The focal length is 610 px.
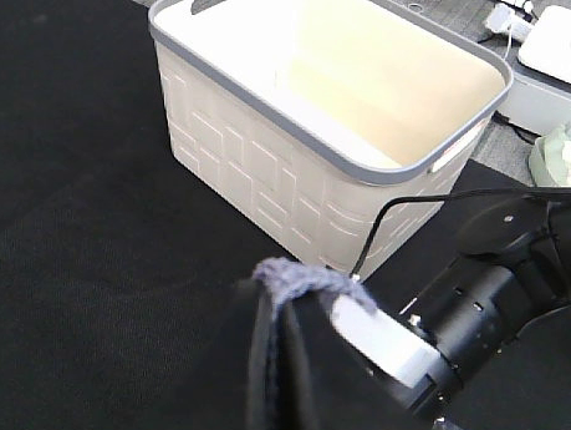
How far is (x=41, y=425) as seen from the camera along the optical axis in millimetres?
574

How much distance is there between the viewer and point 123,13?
100.2 centimetres

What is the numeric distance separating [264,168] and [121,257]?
0.191 m

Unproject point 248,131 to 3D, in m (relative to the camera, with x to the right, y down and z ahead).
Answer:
(-0.040, -0.089, 0.650)

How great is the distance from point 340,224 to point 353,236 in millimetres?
20

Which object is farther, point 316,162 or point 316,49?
point 316,49

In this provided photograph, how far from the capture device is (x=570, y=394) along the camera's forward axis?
0.647 m

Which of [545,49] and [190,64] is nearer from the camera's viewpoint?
[190,64]

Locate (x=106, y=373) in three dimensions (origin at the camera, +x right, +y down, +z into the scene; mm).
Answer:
(-174, 152, 610)

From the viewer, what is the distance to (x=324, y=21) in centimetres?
81.7

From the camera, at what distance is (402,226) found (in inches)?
27.32

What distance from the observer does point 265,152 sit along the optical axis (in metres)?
0.650

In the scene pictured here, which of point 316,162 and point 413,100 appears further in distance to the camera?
point 413,100

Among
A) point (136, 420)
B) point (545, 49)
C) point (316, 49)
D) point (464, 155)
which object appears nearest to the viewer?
point (136, 420)

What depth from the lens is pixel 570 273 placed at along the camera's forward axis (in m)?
0.438

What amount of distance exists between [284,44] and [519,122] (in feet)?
4.872

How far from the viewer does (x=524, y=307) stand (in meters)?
0.447

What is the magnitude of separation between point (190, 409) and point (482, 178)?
0.813 meters

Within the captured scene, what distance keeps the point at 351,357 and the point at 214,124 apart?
0.617 meters

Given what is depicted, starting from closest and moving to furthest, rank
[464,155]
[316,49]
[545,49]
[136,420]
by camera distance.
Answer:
[136,420] < [464,155] < [316,49] < [545,49]

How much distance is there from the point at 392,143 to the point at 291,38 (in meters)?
0.212

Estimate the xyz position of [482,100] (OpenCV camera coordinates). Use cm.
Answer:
(22.8, -13.3, 71.2)

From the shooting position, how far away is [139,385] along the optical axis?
0.607m
